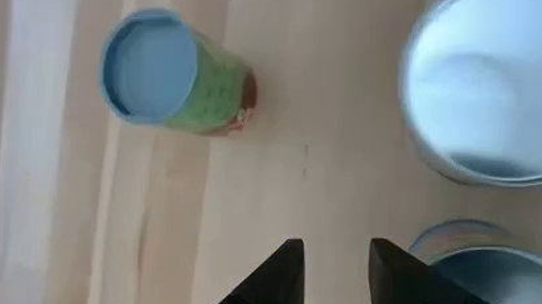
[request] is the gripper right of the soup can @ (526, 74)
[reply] no
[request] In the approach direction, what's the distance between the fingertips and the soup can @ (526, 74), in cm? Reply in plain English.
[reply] In the gripper's forward direction, the gap from the tips to the soup can @ (526, 74) measures 3.7 cm.
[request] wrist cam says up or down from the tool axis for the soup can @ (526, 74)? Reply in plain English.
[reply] To be aimed dead at the soup can @ (526, 74), I should move in my camera view up.
